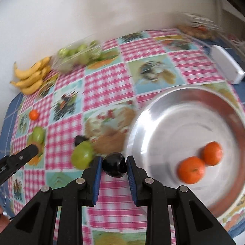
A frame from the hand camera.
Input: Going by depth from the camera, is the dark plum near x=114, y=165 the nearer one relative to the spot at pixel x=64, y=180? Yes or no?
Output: Yes
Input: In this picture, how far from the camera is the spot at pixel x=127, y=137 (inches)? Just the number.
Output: 6.7
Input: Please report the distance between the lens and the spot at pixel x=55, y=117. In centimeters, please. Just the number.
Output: 28.1
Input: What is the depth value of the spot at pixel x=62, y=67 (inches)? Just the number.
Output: 12.1
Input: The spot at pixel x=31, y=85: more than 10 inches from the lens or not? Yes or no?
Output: Yes
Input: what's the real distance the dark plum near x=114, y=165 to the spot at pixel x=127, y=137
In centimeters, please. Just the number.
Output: 6.8
